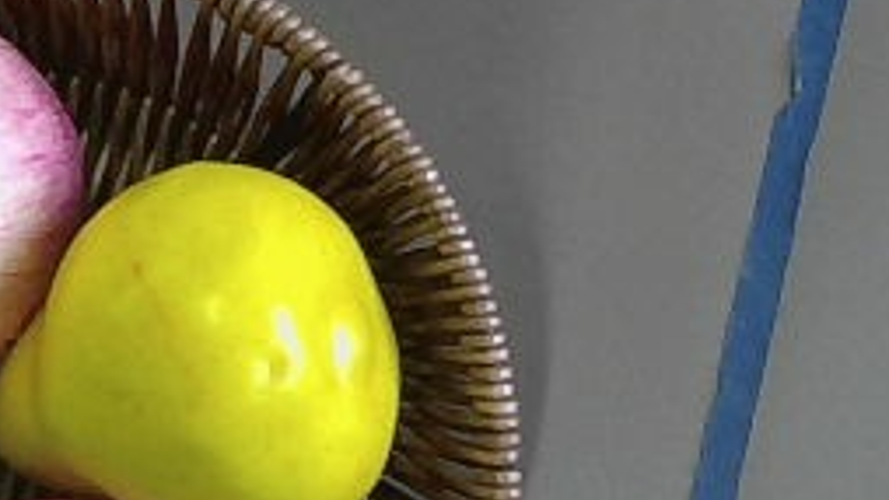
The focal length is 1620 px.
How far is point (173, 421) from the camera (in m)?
0.29
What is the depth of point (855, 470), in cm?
36.6
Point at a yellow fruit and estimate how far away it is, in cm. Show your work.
Position in the image: (197, 375)
Opposite edges: (52, 283), (394, 427)
Span in pixels = sqrt((394 - 52)^2 + (427 - 283)^2) = 371 px
True span: about 7.1 cm
Depth = focal length * true span / span in pixels = 1620 * 7.1 / 371 = 31.0 cm
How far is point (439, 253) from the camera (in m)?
0.33
